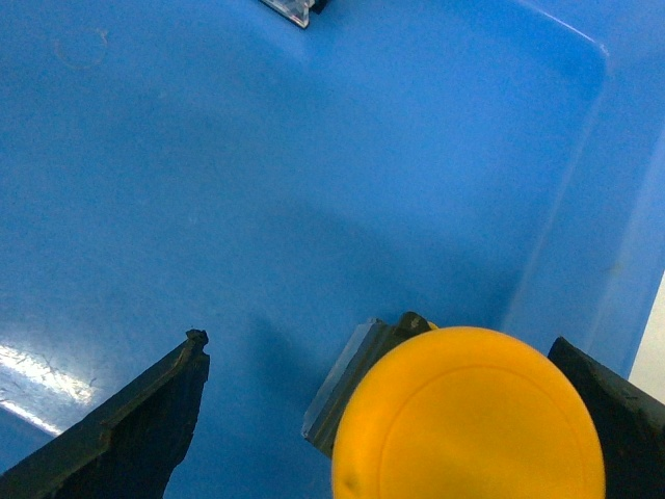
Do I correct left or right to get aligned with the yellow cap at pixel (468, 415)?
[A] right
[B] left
[A]
